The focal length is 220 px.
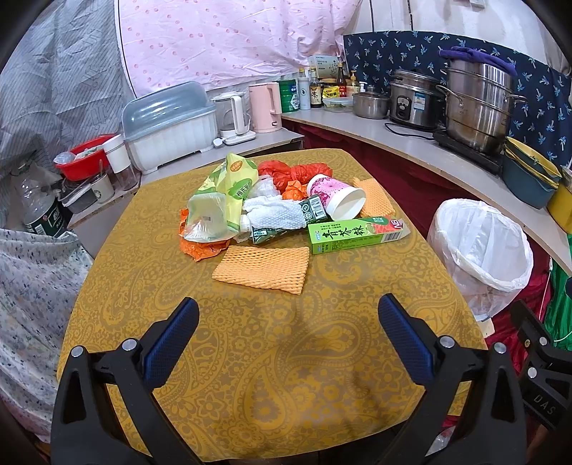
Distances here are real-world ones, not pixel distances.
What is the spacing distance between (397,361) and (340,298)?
11.2cm

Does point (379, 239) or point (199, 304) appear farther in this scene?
point (379, 239)

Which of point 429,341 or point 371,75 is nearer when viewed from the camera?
point 429,341

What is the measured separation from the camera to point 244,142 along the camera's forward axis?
866 mm

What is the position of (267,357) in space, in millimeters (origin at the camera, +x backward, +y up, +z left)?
(-220, -141, 22)

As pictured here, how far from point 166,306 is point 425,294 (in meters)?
0.371

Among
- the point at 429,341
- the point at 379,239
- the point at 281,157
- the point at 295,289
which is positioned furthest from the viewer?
the point at 281,157

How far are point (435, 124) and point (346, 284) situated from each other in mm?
915

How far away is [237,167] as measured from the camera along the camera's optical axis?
0.376m

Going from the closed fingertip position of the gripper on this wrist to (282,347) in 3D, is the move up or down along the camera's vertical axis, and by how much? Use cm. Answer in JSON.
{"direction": "down", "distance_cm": 9.7}

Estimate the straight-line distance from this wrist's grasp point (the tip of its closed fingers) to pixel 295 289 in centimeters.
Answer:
14.6

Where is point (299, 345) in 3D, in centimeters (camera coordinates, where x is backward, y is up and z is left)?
(-22.8, -13.0, -1.4)

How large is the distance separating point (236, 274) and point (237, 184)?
0.487 feet

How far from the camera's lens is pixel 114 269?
337 millimetres

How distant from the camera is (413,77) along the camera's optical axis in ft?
2.059

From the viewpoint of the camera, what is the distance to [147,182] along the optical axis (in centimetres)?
68.4

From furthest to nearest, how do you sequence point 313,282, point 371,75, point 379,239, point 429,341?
point 371,75 → point 379,239 → point 313,282 → point 429,341

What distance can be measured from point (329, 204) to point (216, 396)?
0.306m

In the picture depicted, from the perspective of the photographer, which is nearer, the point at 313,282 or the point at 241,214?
the point at 313,282

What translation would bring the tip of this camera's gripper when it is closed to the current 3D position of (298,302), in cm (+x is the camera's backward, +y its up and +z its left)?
(-14.2, -5.5, -1.4)

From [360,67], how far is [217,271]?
1447 mm

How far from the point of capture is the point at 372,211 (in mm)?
382

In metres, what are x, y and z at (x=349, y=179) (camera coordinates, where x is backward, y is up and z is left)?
(-0.502, 0.127, -0.148)

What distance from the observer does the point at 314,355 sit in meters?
0.217

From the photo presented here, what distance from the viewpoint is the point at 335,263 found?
315 mm

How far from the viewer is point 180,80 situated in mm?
744

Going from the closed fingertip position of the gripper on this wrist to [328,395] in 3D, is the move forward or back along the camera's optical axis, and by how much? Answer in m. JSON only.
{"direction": "forward", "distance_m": 0.050}
